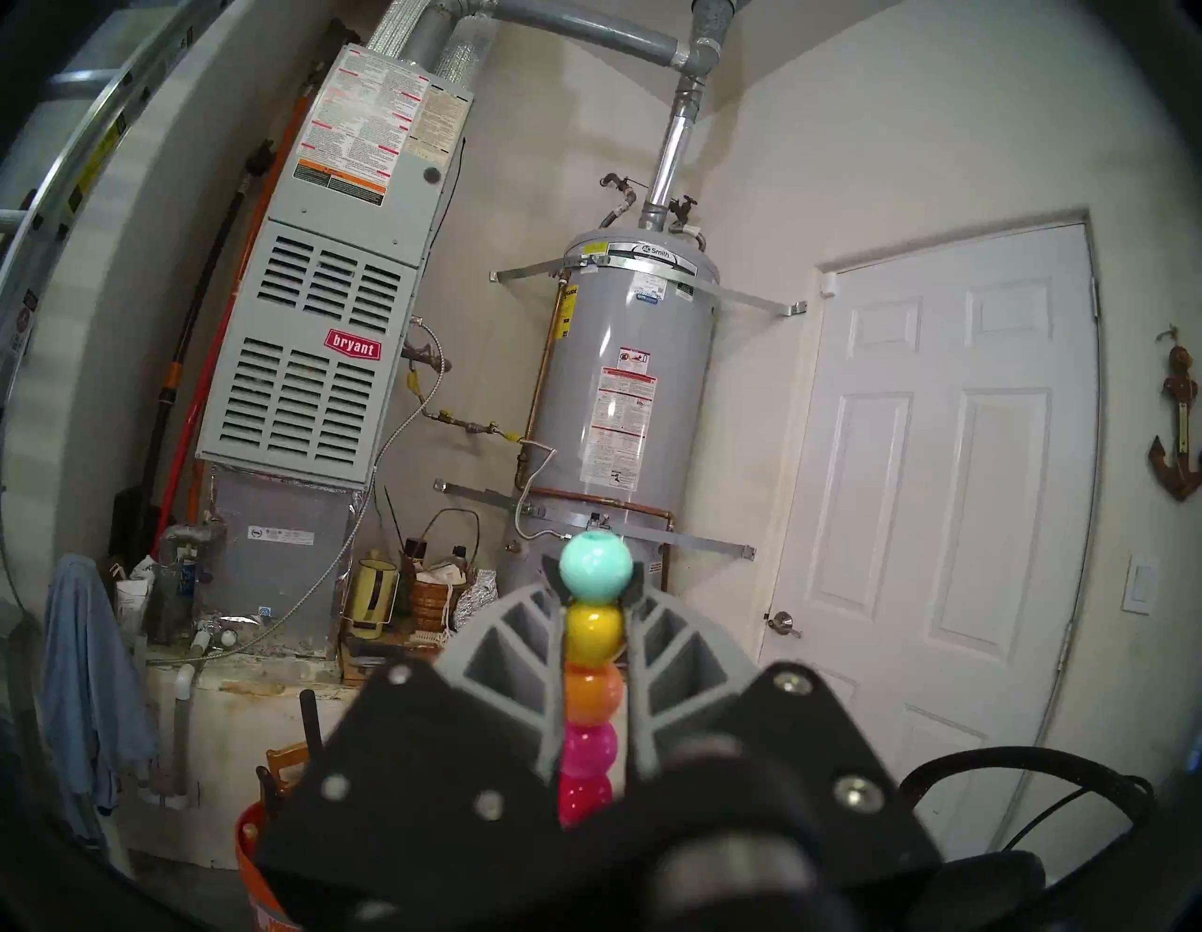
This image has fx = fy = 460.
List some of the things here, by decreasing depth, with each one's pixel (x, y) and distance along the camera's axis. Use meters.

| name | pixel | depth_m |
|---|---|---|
| gray water heater | [620, 396] | 1.477 |
| brown wicker basket | [427, 600] | 1.331 |
| white door | [930, 571] | 1.054 |

